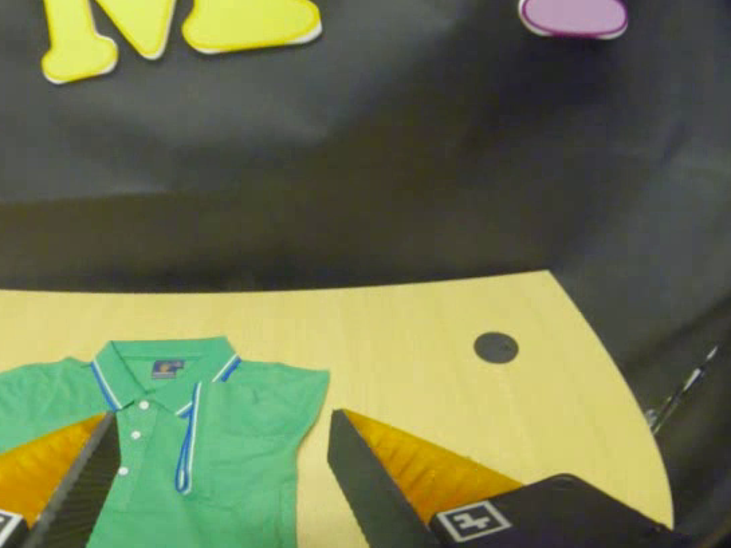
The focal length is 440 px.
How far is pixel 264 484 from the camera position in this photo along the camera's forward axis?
1.044 feet

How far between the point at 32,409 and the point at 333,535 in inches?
13.88

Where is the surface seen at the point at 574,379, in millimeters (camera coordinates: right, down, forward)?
(247, 129, 445)

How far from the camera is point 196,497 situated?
30.4 cm

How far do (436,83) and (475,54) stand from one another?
0.198 feet

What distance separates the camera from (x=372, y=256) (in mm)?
568

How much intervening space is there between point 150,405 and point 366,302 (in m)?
0.303

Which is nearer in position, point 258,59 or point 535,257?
point 258,59

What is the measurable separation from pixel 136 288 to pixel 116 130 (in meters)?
0.273

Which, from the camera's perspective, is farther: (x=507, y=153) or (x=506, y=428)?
(x=507, y=153)

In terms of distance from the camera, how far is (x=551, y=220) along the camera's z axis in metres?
0.549

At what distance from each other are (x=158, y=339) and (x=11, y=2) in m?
0.549

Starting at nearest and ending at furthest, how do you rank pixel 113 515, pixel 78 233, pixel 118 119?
1. pixel 113 515
2. pixel 118 119
3. pixel 78 233

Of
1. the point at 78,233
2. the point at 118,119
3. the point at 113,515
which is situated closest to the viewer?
the point at 113,515

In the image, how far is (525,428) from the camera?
39.3 centimetres

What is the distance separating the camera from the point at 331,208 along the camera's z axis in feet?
1.697

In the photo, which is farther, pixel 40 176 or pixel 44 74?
pixel 40 176

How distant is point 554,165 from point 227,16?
1.366 feet

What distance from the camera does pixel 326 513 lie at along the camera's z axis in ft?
1.007

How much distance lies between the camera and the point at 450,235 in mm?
556

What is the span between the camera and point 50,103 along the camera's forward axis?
406 mm

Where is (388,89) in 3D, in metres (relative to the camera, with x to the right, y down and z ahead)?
(0.037, -0.215, 0.429)

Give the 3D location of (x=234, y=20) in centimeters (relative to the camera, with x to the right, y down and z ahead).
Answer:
(-11.2, -29.9, 37.4)
